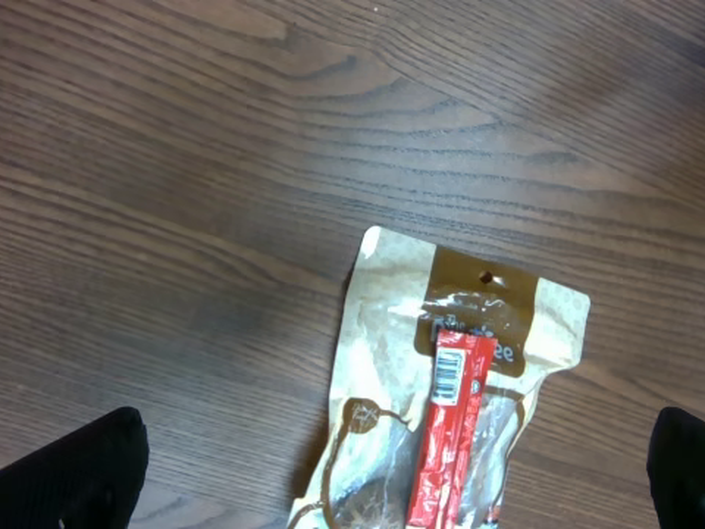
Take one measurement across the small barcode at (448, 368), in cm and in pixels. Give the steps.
Actual size: about 3.3 cm
Edges: (445, 405), (451, 348)
Size in the image = sqrt((451 - 445)^2 + (405 - 348)^2) = 57 px
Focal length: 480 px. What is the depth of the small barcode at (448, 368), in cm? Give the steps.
Distance = focal length * actual size / size in the image = 480 * 3.3 / 57 = 27.8 cm
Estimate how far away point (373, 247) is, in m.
0.281
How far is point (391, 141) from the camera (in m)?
0.274
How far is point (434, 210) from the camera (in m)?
0.285
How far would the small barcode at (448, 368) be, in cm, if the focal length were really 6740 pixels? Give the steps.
Distance = focal length * actual size / size in the image = 6740 * 3.3 / 57 = 390.2 cm
